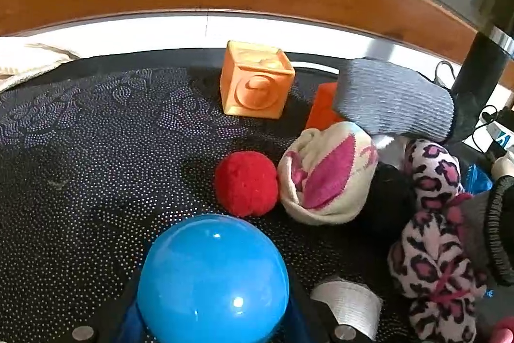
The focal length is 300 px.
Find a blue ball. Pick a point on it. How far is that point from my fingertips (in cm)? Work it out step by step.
Where the fingertips would meet: pixel (213, 275), depth ~ 13.1 cm
Blue ball: pixel (212, 288), depth ~ 7.5 cm
Ahead = object depth - fingertip depth = 7.5 - 13.1 = -5.6 cm
Right of the fingertips ~ 0.0 cm
Down from the fingertips ~ -1.1 cm
Straight-line distance = sqrt(ahead**2 + right**2 + down**2) = sqrt((-5.6)**2 + 0.0**2 + (-1.1)**2) = 5.7 cm
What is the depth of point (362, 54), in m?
0.439
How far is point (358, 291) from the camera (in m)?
0.118
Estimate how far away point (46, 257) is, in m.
0.150
